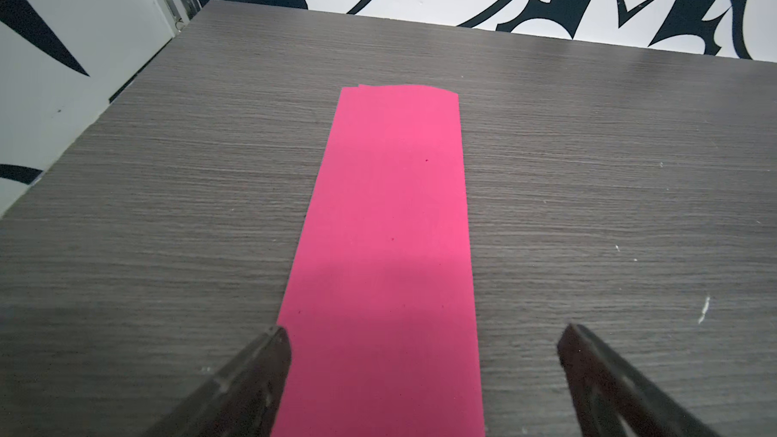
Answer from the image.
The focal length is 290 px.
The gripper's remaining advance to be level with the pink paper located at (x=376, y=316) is 0.044 meters.
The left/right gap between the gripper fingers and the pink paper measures 0.023 meters to the left.
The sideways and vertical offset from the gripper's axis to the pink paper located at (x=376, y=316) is 0.023 meters to the left and 0.041 meters down.
